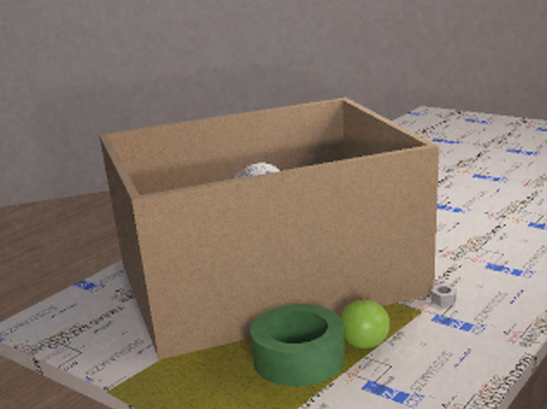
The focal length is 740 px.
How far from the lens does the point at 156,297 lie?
0.905 meters

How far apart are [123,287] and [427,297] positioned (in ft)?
1.509

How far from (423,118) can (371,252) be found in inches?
38.61

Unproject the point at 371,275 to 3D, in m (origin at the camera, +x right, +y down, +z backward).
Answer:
(0.134, 0.096, -0.999)

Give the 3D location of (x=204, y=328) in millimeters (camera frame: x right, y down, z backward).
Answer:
(-89, 160, -942)

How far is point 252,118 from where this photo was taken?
3.870 feet

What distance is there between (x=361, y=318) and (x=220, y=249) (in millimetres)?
194

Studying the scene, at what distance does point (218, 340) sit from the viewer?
955 mm

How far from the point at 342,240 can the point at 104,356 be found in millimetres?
346

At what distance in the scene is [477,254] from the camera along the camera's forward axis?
1.155 metres

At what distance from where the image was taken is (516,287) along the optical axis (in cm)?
104.8

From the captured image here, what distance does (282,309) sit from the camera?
93.8cm

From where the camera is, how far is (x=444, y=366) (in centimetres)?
87.7

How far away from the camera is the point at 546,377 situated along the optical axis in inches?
74.76

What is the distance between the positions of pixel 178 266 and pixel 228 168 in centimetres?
32.4

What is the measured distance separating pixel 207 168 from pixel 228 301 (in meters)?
0.306

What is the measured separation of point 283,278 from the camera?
95.6 cm

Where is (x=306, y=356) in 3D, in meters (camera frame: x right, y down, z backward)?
(0.038, 0.177, -0.845)
